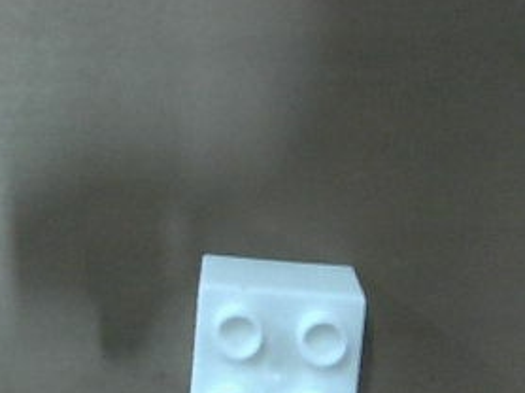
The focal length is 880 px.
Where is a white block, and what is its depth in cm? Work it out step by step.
Pixel: (276, 354)
Opposite edges: (195, 348), (359, 362)
Apparent size = sqrt((359 - 195)^2 + (362 - 348)^2) = 165 px
Physical size ≈ 3.1 cm
Distance = focal length * physical size / apparent size = 880 * 3.1 / 165 = 16.5 cm
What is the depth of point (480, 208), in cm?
18.4
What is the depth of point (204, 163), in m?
0.183
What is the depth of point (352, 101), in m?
0.180
